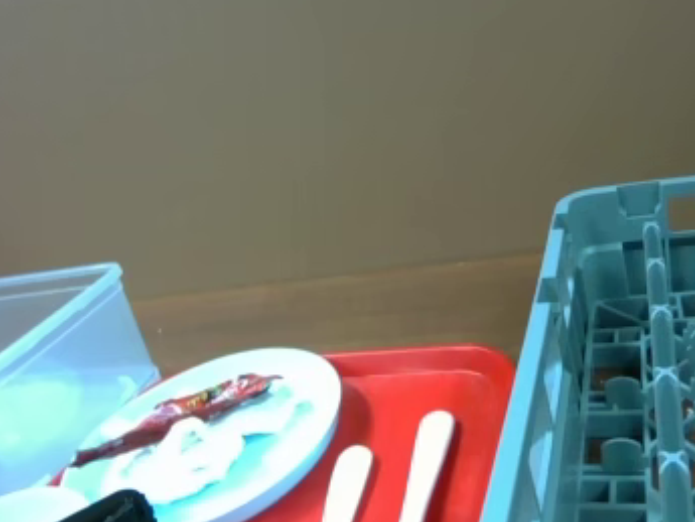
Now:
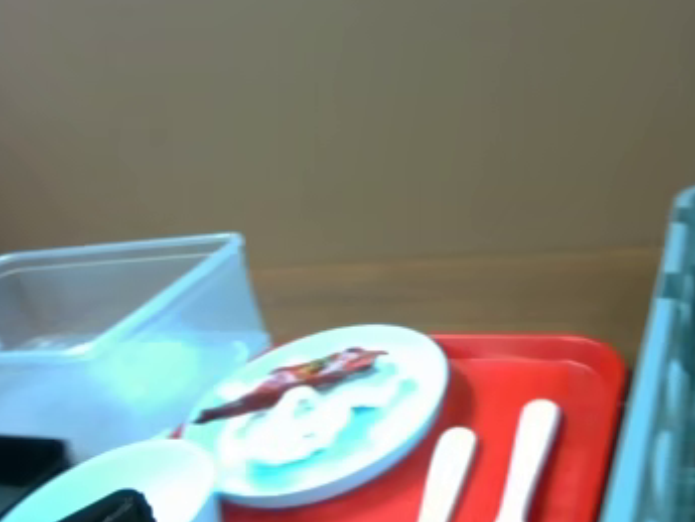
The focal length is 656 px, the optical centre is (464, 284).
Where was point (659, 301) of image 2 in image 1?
[538, 306]
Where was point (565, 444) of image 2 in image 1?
[461, 453]
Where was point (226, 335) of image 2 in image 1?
[110, 371]
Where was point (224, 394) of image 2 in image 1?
[107, 433]
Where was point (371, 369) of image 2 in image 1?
[265, 395]
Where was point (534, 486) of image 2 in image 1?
[432, 498]
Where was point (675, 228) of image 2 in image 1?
[554, 234]
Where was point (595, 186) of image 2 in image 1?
[484, 196]
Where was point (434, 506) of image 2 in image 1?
out of view
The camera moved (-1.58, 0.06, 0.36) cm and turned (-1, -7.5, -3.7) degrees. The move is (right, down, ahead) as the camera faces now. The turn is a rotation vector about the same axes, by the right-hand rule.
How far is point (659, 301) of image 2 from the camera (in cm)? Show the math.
In image 1: (538, 306)
Lens distortion: small
Without the rotation = (538, 306) rotated by (1, 7.5, 3.7) degrees = (625, 303)
Shift in x = 625 - 659 = -34 px
Pixels from centre = 625 - 464 = 161 px
Depth = (focal length * move right - pixels from centre * move ahead) / shift = (656 * (-1.58) - 161 * 0.36) / (-34) = (-1036.48 - 57.96) / (-34) = -1094.44 / (-34) = 32.2 cm
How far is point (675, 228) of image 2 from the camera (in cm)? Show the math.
In image 1: (554, 234)
Lens distortion: small
Without the rotation = (554, 234) rotated by (1, 7.5, 3.7) degrees = (647, 230)
Shift in x = 647 - 675 = -28 px
Pixels from centre = 647 - 464 = 183 px
Depth = (focal length * move right - pixels from centre * move ahead) / shift = (656 * (-1.58) - 183 * 0.36) / (-28) = (-1036.48 - 65.88) / (-28) = -1102.36 / (-28) = 39.4 cm
